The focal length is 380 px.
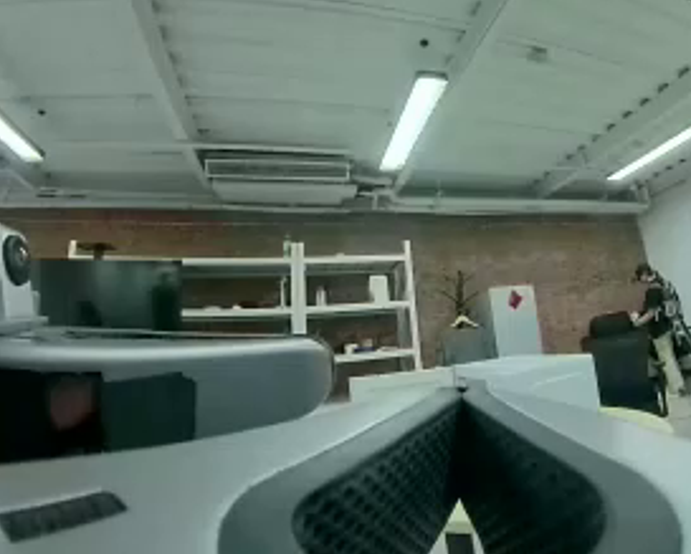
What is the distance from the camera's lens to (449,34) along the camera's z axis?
6.660ft

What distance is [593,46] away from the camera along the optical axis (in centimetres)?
194.9

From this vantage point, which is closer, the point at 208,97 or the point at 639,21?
the point at 639,21

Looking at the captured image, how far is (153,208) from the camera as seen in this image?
4.118 metres

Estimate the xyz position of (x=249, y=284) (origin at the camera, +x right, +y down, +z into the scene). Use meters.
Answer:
(-0.954, 0.083, 3.990)

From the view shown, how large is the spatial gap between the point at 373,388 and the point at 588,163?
11.688 feet

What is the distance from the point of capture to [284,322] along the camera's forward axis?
3.913 meters

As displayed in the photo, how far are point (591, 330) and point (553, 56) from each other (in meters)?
2.116

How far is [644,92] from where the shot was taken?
234.9 cm

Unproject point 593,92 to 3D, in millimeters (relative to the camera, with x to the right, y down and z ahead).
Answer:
(1976, -1511, 2460)

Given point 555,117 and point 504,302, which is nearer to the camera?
point 555,117

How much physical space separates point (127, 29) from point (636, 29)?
315.9 centimetres

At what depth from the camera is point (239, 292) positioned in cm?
397.3

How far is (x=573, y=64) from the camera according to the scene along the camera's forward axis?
2.160 m

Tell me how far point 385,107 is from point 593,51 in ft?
5.470

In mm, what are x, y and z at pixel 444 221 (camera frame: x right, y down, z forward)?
(1130, -642, 4368)

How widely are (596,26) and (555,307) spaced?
3400mm

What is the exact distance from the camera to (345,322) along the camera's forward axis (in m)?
3.946

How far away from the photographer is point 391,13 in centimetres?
191.7

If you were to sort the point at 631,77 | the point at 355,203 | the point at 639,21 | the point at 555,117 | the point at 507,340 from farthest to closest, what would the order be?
the point at 355,203 → the point at 507,340 → the point at 555,117 → the point at 631,77 → the point at 639,21

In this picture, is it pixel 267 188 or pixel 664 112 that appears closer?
pixel 664 112

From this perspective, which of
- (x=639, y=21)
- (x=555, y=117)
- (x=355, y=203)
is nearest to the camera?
(x=639, y=21)

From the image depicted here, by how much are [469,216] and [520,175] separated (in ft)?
2.666
